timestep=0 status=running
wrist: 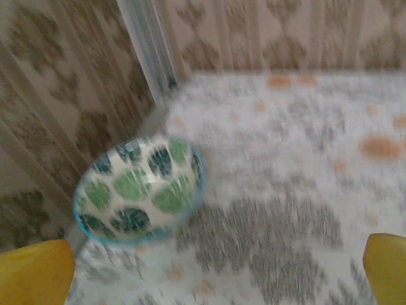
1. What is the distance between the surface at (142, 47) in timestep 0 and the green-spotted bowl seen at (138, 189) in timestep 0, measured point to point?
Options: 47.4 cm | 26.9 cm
26.9 cm
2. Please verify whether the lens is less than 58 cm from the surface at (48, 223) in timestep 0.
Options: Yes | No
Yes
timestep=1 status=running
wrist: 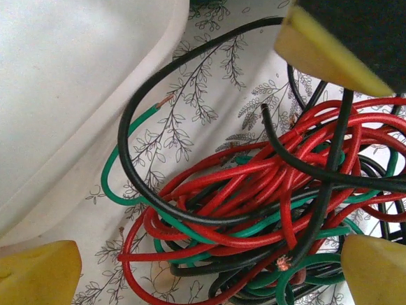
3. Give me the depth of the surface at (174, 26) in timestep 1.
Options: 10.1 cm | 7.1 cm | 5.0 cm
10.1 cm
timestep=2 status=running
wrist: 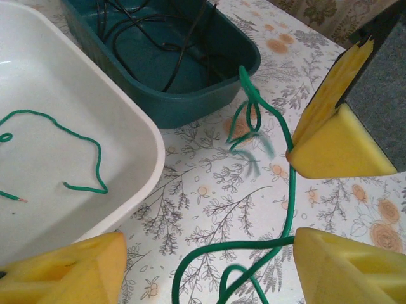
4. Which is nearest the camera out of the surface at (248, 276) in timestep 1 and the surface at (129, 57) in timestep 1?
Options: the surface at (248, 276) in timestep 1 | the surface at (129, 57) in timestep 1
the surface at (248, 276) in timestep 1
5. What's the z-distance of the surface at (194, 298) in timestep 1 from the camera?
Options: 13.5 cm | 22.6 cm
13.5 cm
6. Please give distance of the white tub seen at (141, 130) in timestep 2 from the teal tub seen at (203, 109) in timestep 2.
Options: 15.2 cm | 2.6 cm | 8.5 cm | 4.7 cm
8.5 cm
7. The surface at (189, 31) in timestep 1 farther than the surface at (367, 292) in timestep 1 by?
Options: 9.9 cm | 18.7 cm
9.9 cm
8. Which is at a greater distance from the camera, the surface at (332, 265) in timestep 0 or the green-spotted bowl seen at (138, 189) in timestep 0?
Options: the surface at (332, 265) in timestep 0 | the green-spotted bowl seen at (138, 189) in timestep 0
the green-spotted bowl seen at (138, 189) in timestep 0
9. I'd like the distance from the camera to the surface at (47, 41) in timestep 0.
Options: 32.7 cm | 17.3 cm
32.7 cm
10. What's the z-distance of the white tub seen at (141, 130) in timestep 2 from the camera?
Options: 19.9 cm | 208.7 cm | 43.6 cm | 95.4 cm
19.9 cm
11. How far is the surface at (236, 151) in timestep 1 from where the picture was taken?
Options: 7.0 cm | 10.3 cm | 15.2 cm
15.2 cm
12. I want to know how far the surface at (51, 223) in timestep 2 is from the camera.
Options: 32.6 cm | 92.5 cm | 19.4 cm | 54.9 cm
19.4 cm
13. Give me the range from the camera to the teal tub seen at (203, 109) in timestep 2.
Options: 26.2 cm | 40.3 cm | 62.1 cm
26.2 cm
